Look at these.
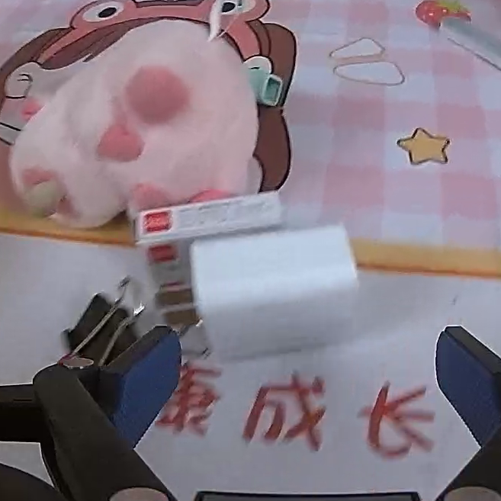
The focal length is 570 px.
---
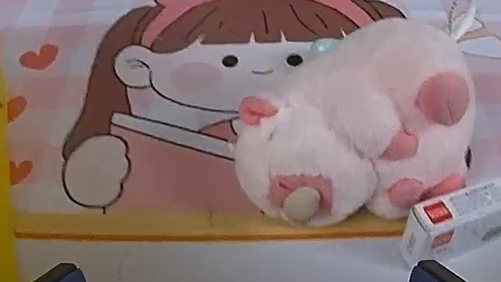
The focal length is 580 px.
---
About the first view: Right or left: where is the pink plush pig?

Left

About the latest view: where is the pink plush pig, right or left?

Right

